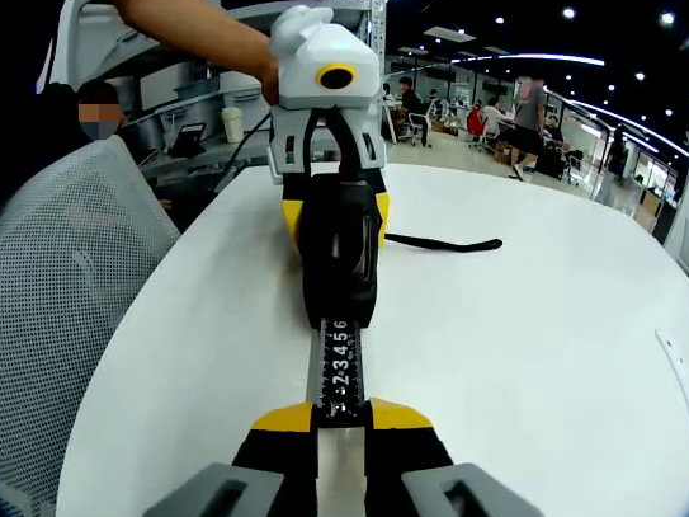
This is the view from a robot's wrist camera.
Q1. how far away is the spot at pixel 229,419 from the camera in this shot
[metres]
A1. 0.120 metres.

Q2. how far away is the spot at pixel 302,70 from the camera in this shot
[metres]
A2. 0.151 metres.

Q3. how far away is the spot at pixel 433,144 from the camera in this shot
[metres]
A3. 4.158 metres.

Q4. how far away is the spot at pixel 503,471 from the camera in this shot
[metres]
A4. 0.091 metres.

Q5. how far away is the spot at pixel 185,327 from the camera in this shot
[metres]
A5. 0.173 metres.

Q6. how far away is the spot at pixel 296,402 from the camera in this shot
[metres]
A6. 0.134 metres.

